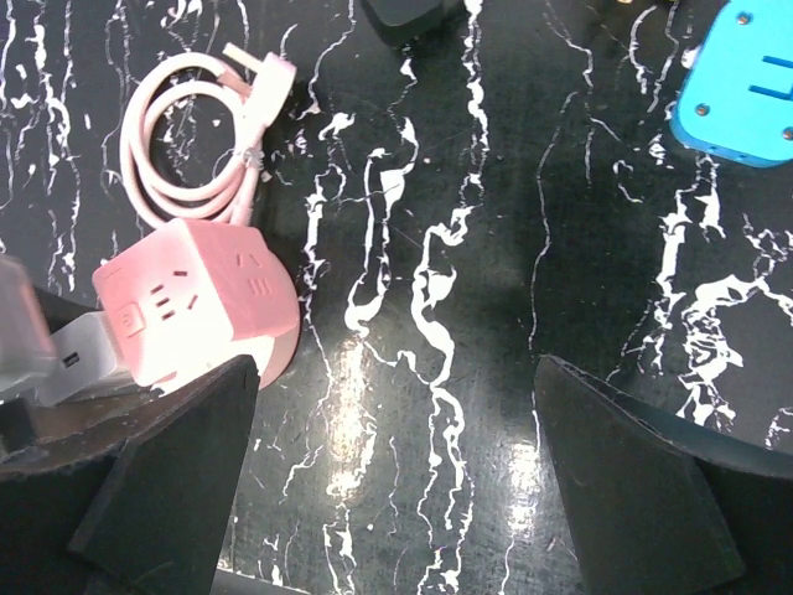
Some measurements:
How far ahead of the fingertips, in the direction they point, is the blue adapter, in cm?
11.6 cm
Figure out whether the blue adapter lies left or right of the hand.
right
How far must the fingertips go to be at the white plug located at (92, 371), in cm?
16.5 cm
